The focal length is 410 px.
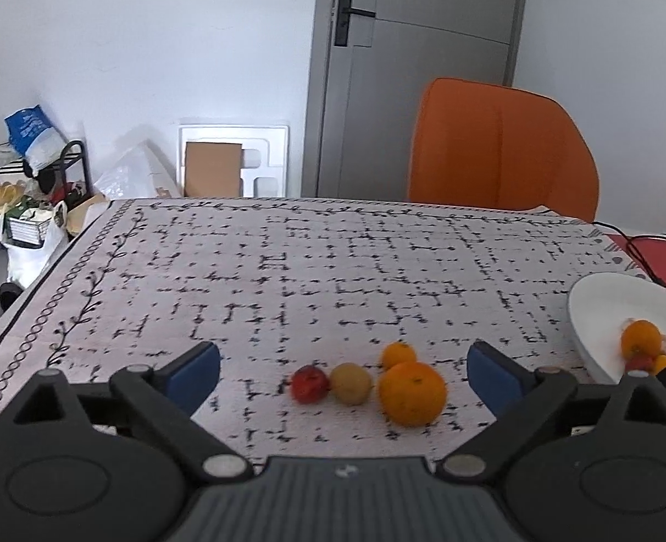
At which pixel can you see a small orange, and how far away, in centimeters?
(399,355), 25.9 centimeters

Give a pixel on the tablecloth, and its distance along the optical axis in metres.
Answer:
[350, 267], 0.369 metres

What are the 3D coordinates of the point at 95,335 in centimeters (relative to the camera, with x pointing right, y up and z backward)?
(-17.5, -4.9, -26.5)

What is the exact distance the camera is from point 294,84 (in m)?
1.46

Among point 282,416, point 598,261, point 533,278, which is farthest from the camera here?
point 598,261

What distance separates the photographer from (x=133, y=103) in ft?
4.70

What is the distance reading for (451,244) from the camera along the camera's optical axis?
420mm

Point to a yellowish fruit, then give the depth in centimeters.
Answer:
(351, 383), 23.9 centimeters

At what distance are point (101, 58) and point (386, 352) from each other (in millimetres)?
1700

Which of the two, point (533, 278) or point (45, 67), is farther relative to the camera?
point (45, 67)

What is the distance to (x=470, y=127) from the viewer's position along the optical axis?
0.70 m

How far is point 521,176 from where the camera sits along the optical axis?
75.5 cm

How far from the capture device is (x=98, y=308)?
0.29m

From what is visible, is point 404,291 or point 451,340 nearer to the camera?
point 451,340

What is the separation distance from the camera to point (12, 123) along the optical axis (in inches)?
46.68

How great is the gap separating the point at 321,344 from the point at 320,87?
1.40 meters

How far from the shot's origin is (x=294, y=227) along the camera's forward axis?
432 millimetres

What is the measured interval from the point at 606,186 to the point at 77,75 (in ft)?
6.55

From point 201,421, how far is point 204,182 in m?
1.48

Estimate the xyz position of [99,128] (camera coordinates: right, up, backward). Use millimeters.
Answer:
(-993, 586, -1464)

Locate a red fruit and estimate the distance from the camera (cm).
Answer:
(310, 384), 23.6 cm
